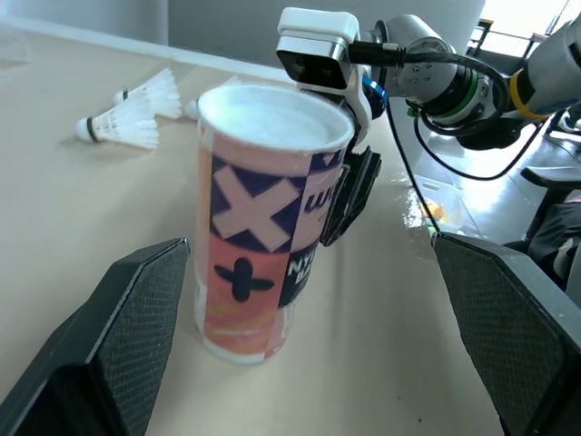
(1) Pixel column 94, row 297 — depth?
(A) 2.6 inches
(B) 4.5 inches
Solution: A
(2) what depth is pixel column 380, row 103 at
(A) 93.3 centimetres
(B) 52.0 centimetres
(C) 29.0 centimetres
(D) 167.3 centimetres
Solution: C
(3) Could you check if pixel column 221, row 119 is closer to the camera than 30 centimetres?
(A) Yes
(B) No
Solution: A
